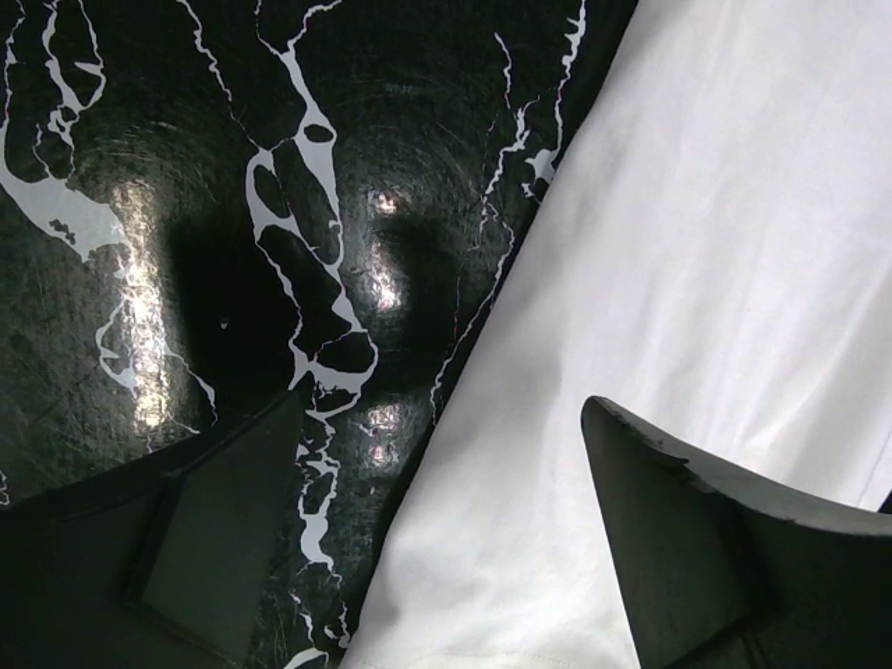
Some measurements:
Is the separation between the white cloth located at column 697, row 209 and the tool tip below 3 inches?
No.
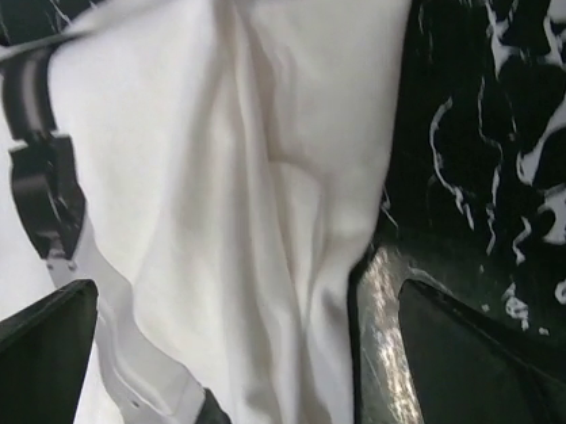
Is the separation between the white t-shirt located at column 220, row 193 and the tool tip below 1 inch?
No.
